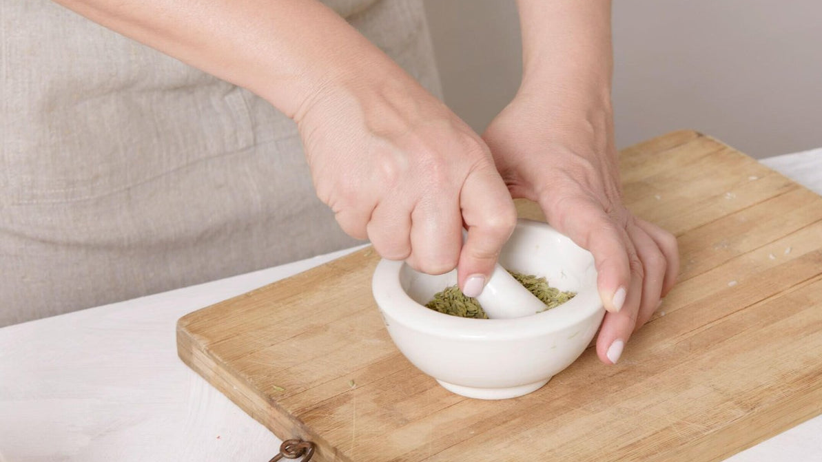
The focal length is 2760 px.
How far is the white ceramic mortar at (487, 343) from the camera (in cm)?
126.0
